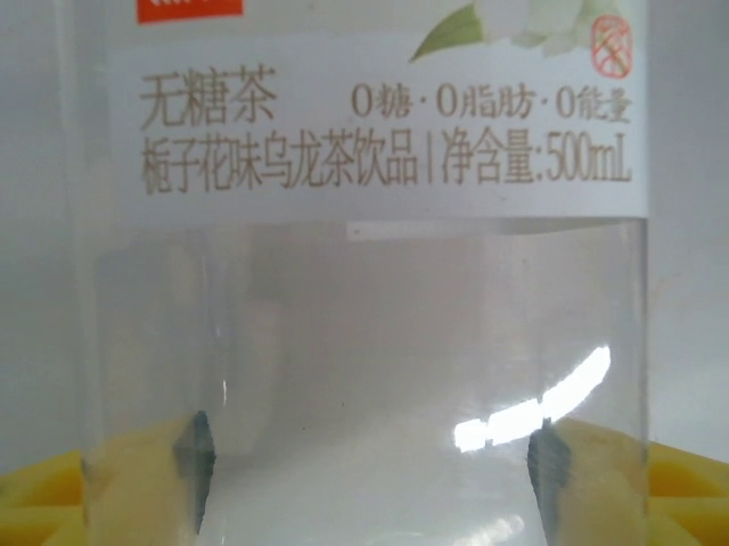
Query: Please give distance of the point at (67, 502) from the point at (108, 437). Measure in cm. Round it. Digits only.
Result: 3
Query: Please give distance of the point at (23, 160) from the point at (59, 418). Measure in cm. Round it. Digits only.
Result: 8
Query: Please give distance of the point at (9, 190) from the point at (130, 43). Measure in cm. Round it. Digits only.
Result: 10
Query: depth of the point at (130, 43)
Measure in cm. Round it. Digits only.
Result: 6
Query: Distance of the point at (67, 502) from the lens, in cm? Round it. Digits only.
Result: 7
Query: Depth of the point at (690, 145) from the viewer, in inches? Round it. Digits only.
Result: 9
